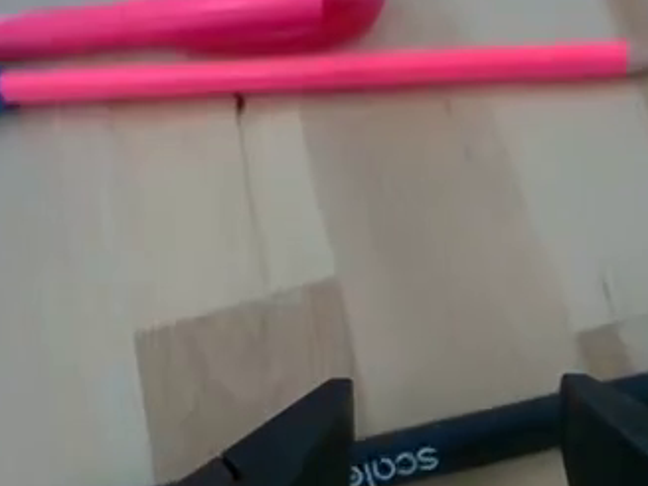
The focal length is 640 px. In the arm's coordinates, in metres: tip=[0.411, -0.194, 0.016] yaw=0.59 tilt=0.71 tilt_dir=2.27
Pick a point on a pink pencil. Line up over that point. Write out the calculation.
Pink pencil: at (299, 76)
Where the gripper would land: (461, 420)
Offset right in the picture ≈ -0.035 m
Offset up in the picture ≈ 0.079 m
Picture right, in the arm's axes = (cos(yaw), sin(yaw)) = (cos(0.59), sin(0.59)) = (0.831, 0.556)
Picture up, in the arm's axes = (-sin(yaw), cos(yaw)) = (-0.556, 0.831)
Move = offset right · picture right + offset up · picture up = -0.035 · (0.831, 0.556) + 0.079 · (-0.556, 0.831) = (-0.073, 0.046) m
Goal = tip + move = (0.411, -0.194) + (-0.073, 0.046) = (0.338, -0.148) m
Distance to move = √((-0.073)² + 0.046²) = 0.086 m
Lined up already (within 0.02 m)? 0.086 ≥ 0.02, so no
